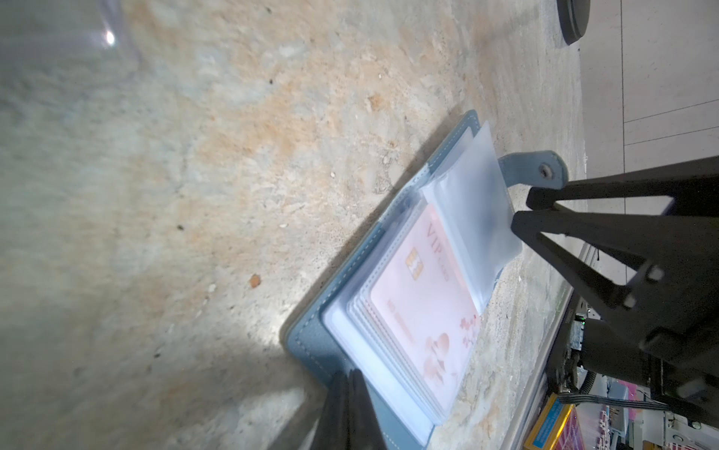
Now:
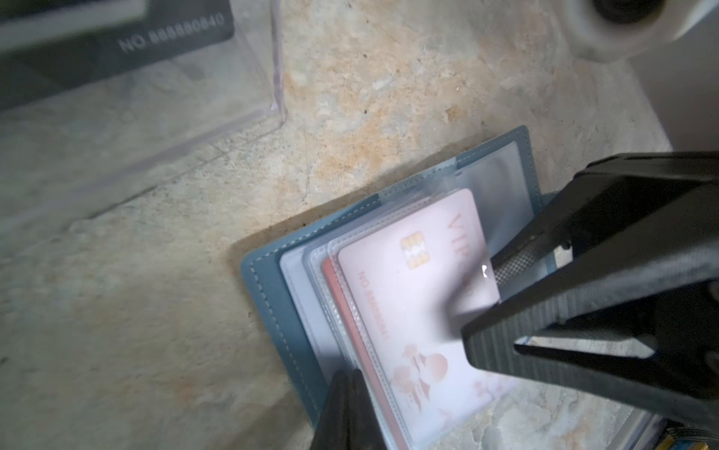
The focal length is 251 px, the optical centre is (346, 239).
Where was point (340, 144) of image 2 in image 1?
[236, 119]
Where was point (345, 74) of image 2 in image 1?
[240, 26]
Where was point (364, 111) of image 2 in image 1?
[269, 81]
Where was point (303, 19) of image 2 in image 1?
out of view
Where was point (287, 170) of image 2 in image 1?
[147, 147]
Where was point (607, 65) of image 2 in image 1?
[502, 82]
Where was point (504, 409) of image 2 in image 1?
hidden
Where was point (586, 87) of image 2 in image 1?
[489, 99]
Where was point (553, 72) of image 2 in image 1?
[464, 79]
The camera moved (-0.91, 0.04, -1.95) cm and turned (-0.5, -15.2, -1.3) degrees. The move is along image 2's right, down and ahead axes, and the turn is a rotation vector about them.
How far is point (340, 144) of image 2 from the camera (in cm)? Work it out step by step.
Match in image 1: (236, 119)
Lens distortion: small, but non-square pixels can throw off triangulation
Depth by eye ≈ 10.1 cm
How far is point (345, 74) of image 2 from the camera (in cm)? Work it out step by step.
Match in image 1: (240, 26)
Lens distortion: small, but non-square pixels can throw off triangulation
Depth by eye ≈ 10.1 cm
